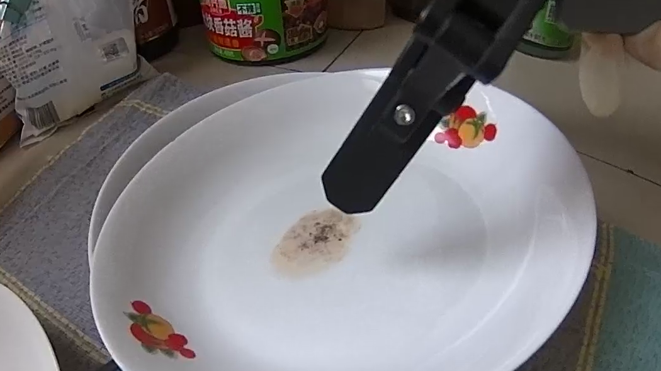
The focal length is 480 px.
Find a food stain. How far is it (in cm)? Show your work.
Pixel: (316, 241)
Opposite edges: (272, 263), (358, 220)
Size in pixels = √((358 - 272)² + (263 - 220)²) = 96 px
Physical size ≈ 3.8 cm
Depth = focal length × physical size / size in pixels = 480 × 3.8 / 96 = 19.0 cm
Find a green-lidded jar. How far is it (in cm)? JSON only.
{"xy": [264, 3], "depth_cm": 29.0}
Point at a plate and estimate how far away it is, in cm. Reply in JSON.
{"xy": [403, 310], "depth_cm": 15.1}
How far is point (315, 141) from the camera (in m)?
0.211
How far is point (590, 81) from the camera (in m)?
0.133
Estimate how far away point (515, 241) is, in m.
0.149
